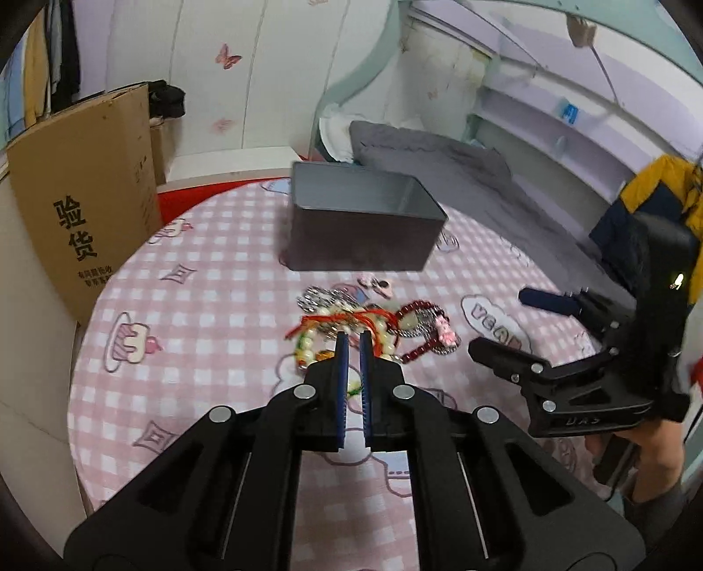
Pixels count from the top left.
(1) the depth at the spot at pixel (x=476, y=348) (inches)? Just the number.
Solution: 5.8
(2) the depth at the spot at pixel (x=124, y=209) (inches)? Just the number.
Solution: 20.4
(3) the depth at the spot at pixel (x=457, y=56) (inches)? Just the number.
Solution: 48.0
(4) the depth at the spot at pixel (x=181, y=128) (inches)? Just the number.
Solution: 38.2
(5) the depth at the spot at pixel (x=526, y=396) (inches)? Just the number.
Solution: 4.2
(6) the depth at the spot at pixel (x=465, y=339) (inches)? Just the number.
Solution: 8.9
